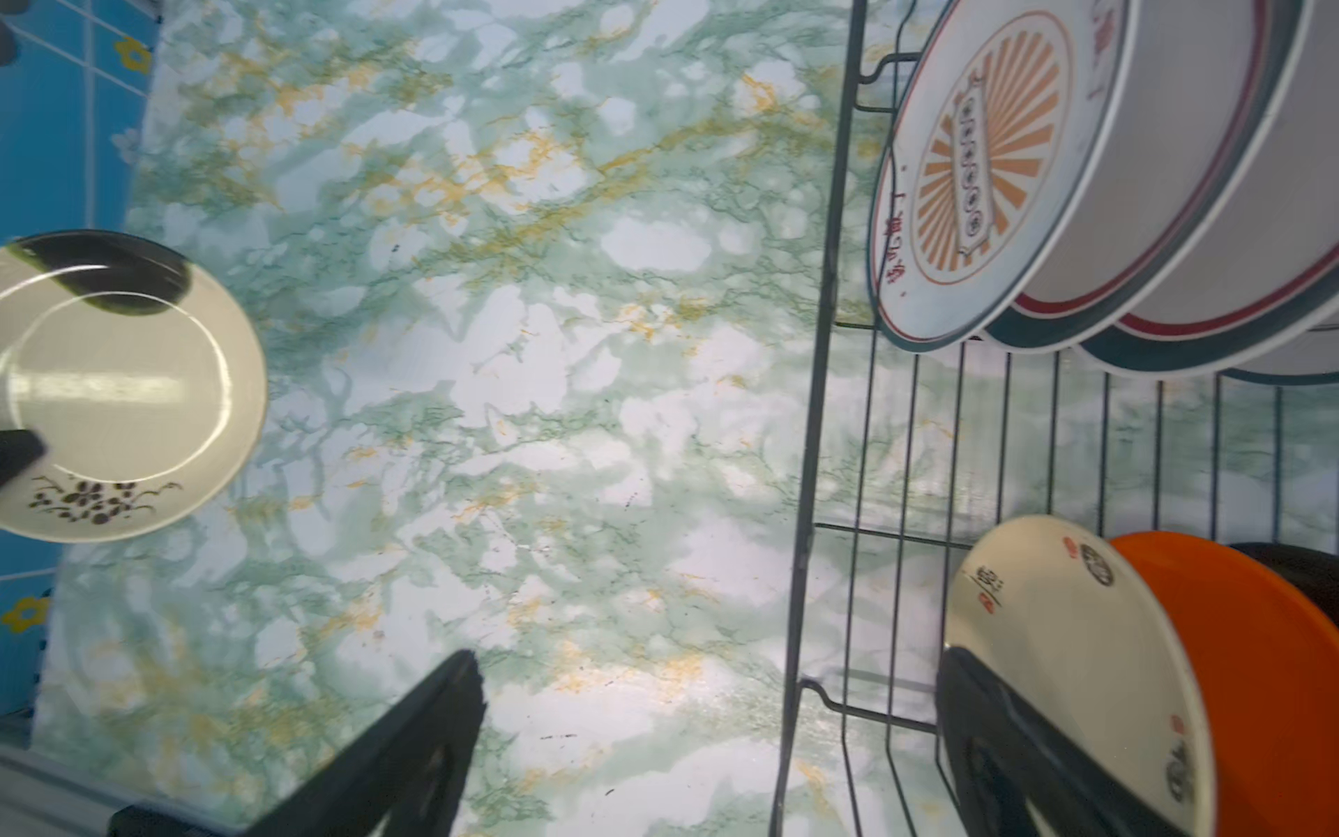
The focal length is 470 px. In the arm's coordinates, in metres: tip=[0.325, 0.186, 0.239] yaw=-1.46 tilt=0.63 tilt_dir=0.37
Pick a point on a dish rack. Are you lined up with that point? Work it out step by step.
Dish rack: at (818, 434)
Going straight down, the gripper lands at: (759, 541)
Gap right in the picture: about 0.041 m
Gap up in the picture: about 0.067 m
Picture right, in the arm's axes = (cos(yaw), sin(yaw)) = (cos(-1.46), sin(-1.46)) = (0.111, -0.994)
Picture up, in the arm's axes = (-sin(yaw), cos(yaw)) = (0.994, 0.111)
Move = gap right * picture right + gap up * picture up = 0.041 * (0.111, -0.994) + 0.067 * (0.994, 0.111) = (0.071, -0.033) m
New position = tip + move = (0.325, 0.186) + (0.071, -0.033) = (0.396, 0.153) m
Distance to move = sqrt(0.071^2 + (-0.033)^2) = 0.078 m
Lined up (within 0.02 m)? 0.078 >= 0.02, so no
